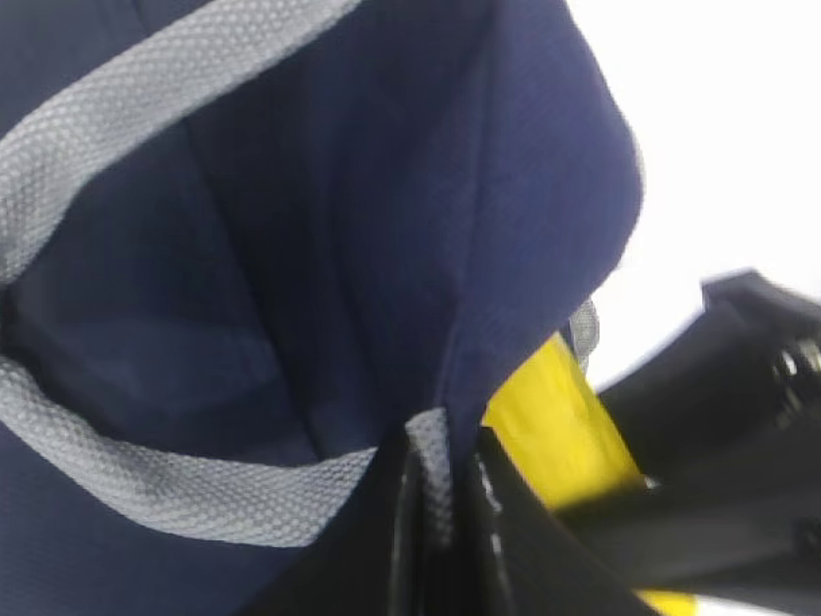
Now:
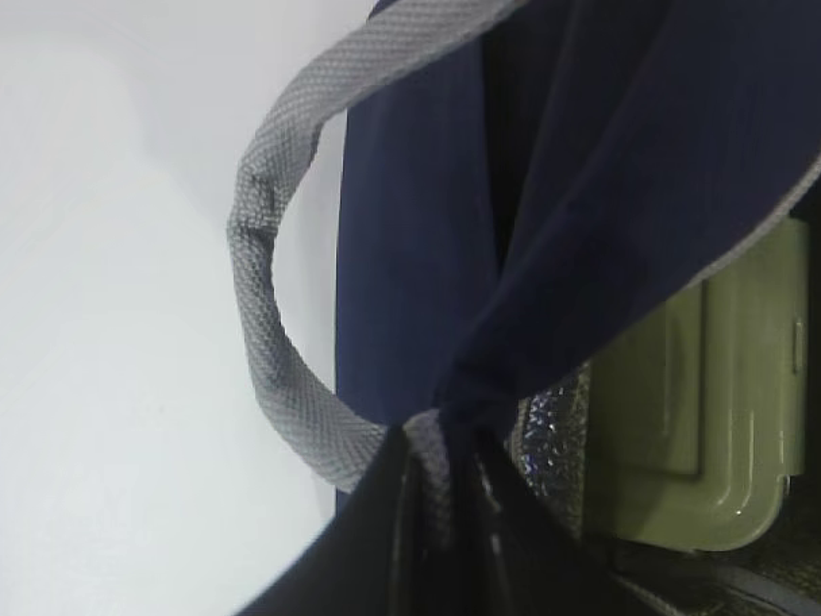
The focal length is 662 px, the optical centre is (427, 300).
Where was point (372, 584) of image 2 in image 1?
on the gripper
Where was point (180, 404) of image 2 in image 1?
out of view
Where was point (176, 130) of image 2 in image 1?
out of view
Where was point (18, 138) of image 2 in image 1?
out of view
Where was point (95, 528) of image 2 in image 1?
out of view
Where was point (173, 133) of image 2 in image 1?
out of view
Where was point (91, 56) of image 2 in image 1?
out of view
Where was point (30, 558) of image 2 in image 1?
out of view
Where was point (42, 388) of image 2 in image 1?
out of view
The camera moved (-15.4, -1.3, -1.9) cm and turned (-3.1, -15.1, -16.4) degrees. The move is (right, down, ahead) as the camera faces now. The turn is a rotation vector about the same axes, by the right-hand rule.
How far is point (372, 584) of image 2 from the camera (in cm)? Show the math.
In image 1: it moves with the camera, so can't triangulate
Depth ≈ 7.1 cm
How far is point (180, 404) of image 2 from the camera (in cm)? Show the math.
In image 1: out of view, so can't triangulate
Depth ≈ 25.5 cm
